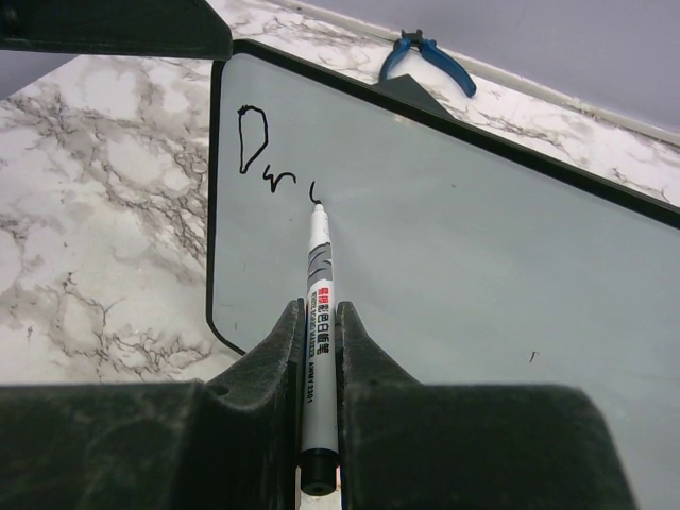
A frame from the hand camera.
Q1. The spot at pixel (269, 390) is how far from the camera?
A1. Close to 75 millimetres.

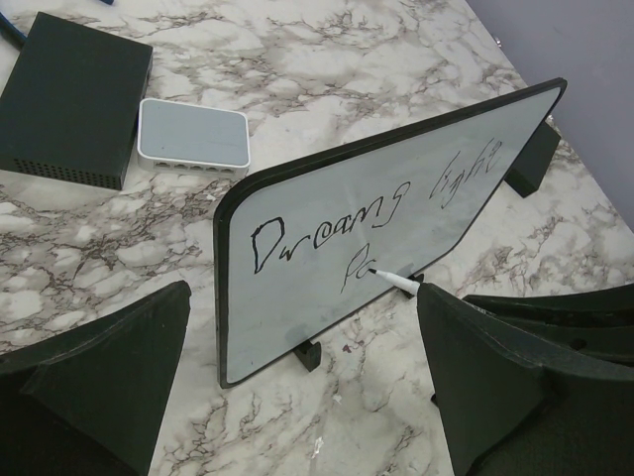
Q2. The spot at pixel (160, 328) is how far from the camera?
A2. Close to 122 millimetres.

